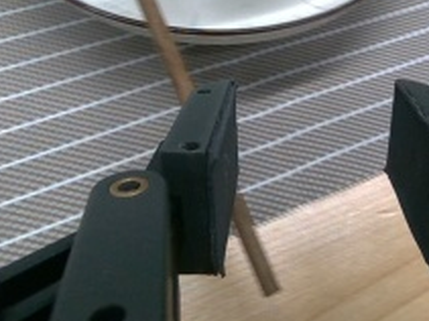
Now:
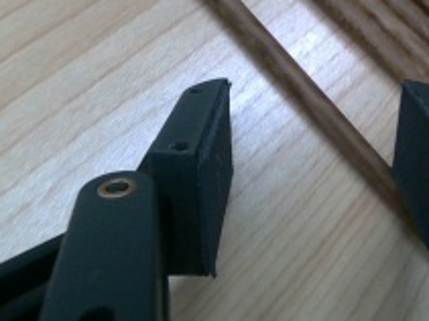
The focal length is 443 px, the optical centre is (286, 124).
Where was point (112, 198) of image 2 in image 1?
on the gripper
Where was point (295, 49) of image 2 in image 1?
out of view
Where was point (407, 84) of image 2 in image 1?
on the gripper
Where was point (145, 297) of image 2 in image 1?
on the gripper
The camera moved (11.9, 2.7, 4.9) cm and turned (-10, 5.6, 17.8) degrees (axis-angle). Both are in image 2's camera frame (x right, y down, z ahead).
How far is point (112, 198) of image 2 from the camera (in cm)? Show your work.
In image 1: it moves with the camera, so can't triangulate
Estimated depth ≈ 6.9 cm
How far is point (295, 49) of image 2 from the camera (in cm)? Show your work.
In image 1: out of view, so can't triangulate
Estimated depth ≈ 12.2 cm
